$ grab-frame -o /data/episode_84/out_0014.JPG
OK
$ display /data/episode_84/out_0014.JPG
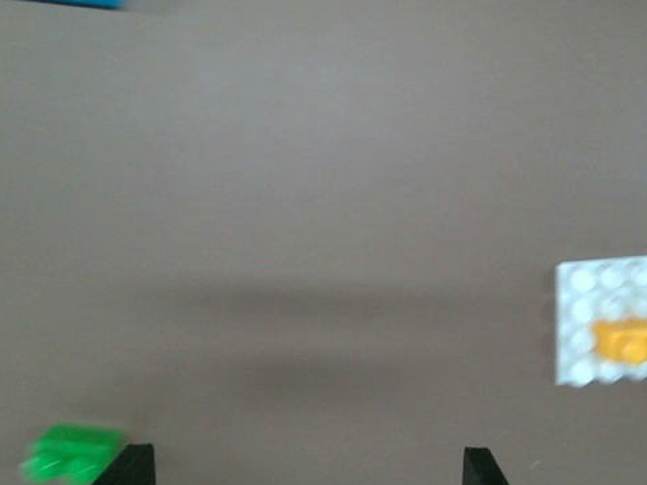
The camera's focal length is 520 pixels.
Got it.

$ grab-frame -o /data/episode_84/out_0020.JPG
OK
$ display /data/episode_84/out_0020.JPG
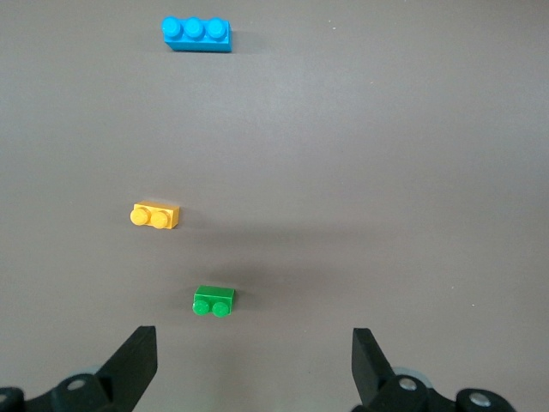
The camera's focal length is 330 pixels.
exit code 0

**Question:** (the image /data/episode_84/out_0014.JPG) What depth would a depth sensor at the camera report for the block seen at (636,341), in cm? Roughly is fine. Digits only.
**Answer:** 50

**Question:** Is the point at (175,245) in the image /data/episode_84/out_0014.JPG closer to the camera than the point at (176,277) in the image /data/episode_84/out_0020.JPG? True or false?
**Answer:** true

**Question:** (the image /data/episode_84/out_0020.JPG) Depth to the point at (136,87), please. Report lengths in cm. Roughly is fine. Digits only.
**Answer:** 52

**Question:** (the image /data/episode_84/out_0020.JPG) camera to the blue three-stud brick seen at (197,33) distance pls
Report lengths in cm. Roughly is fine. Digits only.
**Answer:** 47

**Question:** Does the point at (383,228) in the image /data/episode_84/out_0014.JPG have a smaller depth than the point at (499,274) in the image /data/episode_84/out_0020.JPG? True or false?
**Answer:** true

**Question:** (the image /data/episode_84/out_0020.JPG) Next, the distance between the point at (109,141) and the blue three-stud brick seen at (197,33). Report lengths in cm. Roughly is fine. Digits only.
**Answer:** 22

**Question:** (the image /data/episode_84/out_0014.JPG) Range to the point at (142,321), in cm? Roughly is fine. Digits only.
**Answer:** 50

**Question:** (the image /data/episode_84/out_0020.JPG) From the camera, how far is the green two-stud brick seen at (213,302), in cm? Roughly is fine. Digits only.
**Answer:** 54

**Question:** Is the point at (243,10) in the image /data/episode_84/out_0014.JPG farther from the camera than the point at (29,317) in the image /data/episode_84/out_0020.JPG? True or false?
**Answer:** false

